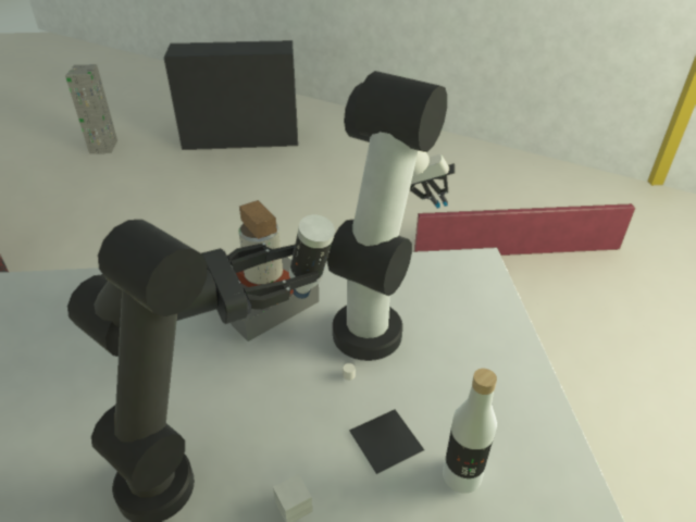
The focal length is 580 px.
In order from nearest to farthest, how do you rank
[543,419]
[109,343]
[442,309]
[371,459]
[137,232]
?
[137,232] < [109,343] < [371,459] < [543,419] < [442,309]

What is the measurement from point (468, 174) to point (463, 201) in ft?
0.846

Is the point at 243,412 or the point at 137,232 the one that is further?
the point at 243,412

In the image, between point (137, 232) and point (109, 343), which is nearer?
point (137, 232)

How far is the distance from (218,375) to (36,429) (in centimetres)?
30.1

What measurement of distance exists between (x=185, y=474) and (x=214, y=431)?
107 millimetres

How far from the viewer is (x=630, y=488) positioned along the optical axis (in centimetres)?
158.7

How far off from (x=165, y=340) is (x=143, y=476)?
0.196 m

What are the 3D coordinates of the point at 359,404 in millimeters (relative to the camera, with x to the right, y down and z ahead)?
(20, 245, 988)

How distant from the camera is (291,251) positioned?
950mm

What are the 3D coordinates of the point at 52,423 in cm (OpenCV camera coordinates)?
(-49.0, 27.0, 95.4)

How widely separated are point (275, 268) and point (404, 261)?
0.842 feet

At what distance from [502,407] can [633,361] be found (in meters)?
1.193

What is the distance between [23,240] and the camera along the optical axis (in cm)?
245.7

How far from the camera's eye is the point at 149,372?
70.7 cm

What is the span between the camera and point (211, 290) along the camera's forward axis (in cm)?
83.9

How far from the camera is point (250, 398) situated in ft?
3.266

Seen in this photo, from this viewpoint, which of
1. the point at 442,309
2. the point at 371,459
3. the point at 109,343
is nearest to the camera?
the point at 109,343

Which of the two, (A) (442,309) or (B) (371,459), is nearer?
(B) (371,459)

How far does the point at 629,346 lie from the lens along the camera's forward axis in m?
1.999

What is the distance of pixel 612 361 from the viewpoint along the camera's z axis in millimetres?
1945

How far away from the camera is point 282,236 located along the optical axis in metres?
2.489

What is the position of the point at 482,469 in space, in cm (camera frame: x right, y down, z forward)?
(19.4, 30.1, 83.2)
